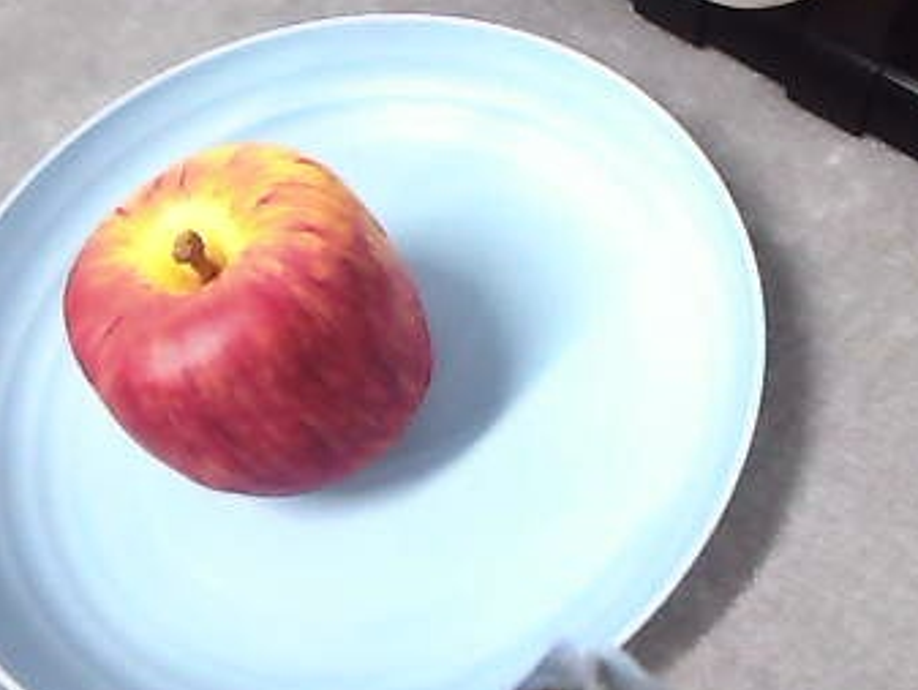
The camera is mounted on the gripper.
To grasp the apple, what opening width is needed (centimeters)? Answer: 6.7 cm
i need the depth for the plate
Answer in centimeters. Answer: 29.7 cm
